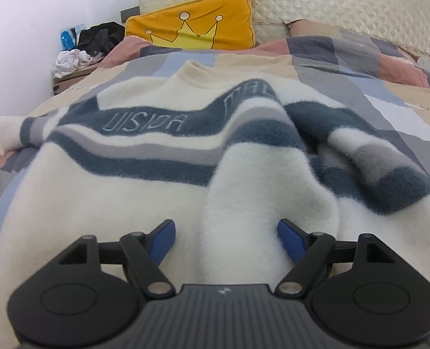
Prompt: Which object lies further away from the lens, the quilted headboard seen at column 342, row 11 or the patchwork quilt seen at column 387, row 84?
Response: The quilted headboard.

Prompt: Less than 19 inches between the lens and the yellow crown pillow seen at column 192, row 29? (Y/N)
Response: N.

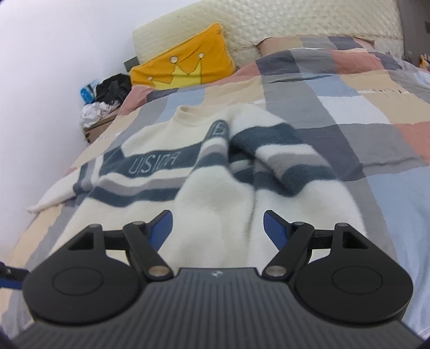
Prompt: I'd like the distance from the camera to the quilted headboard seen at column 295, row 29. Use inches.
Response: 35 inches.

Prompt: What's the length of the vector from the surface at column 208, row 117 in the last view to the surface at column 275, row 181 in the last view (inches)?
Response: 14 inches.

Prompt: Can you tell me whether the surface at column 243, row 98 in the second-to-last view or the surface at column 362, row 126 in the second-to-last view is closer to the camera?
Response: The surface at column 362, row 126 in the second-to-last view.

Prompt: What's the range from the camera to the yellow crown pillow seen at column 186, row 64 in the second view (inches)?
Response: 40 inches.

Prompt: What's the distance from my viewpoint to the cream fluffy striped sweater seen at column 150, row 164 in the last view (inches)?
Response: 18 inches.

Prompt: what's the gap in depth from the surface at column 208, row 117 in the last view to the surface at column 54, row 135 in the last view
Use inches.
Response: 17 inches.

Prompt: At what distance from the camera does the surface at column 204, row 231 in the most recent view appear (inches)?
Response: 9 inches.

